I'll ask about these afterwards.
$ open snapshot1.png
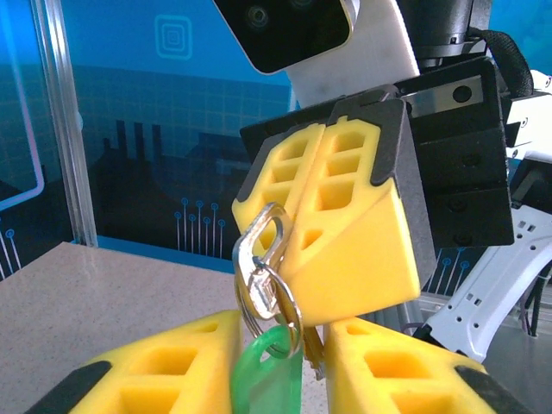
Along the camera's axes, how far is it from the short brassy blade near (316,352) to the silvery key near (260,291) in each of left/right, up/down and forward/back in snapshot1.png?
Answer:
0.5 inches left, then 0.8 inches up, then 0.7 inches back
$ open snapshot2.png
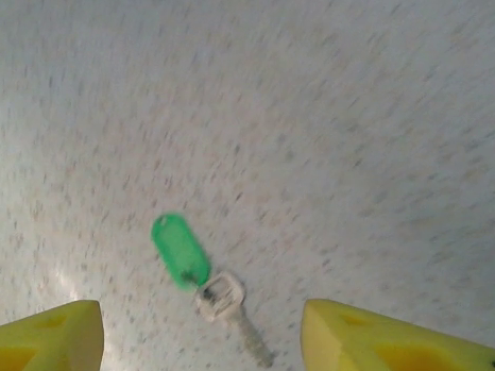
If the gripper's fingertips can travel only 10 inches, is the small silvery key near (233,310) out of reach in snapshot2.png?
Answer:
no
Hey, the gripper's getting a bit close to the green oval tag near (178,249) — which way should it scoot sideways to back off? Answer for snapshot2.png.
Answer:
right
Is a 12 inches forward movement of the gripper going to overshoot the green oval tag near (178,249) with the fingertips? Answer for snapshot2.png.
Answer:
yes
